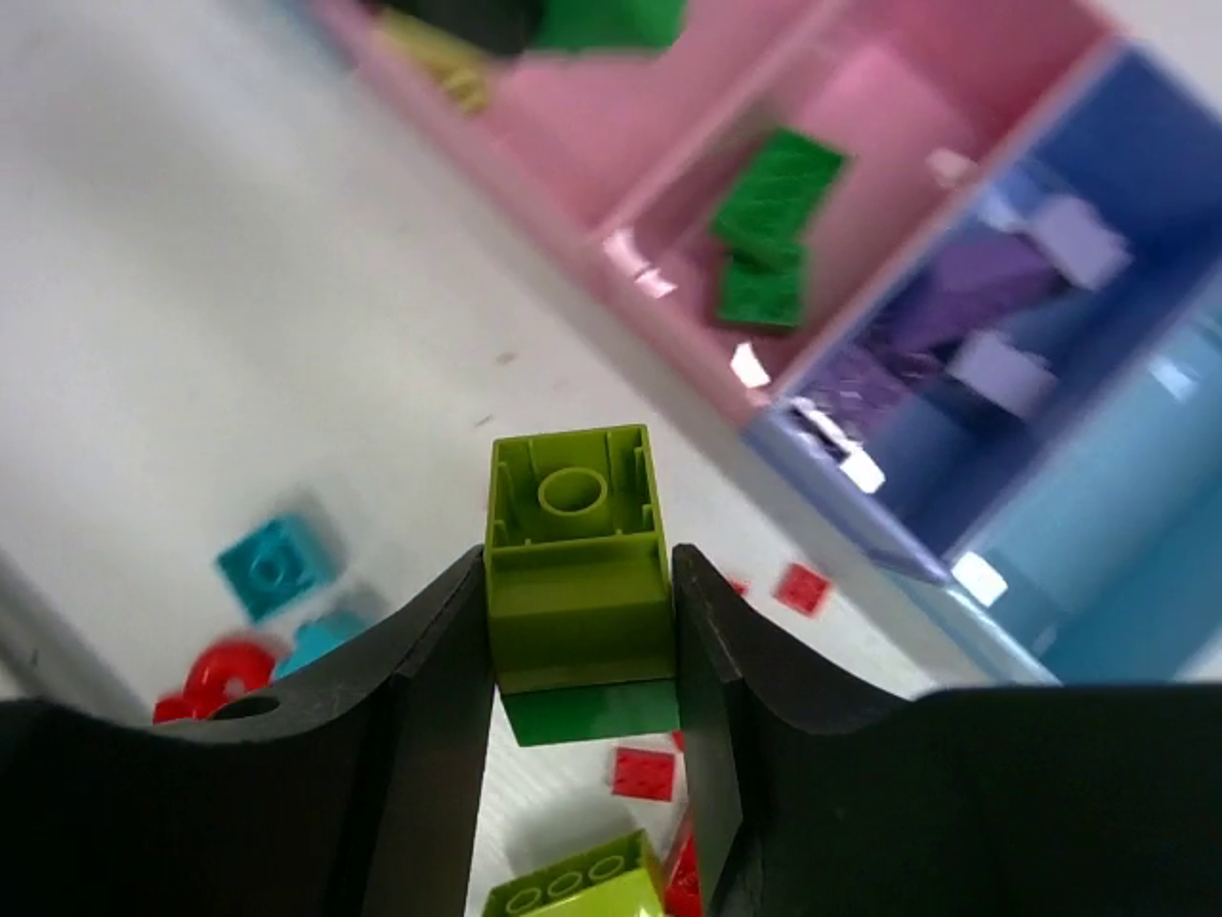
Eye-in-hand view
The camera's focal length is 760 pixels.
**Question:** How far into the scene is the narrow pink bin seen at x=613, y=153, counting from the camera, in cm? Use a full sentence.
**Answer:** Looking through the camera, the narrow pink bin seen at x=613, y=153 is about 30.7 centimetres away.

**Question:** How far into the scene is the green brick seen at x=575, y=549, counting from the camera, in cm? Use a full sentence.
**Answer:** Looking through the camera, the green brick seen at x=575, y=549 is about 13.2 centimetres away.

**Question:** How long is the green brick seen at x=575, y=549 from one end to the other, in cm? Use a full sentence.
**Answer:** Based on the photo, the length of the green brick seen at x=575, y=549 is estimated at 4.9 centimetres.

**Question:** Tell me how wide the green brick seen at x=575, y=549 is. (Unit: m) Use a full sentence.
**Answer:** In reality, the green brick seen at x=575, y=549 is 0.032 metres wide.

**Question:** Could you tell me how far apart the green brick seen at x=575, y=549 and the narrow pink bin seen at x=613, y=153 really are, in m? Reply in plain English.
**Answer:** Straight-line distance, the green brick seen at x=575, y=549 to the narrow pink bin seen at x=613, y=153: 0.226 metres.

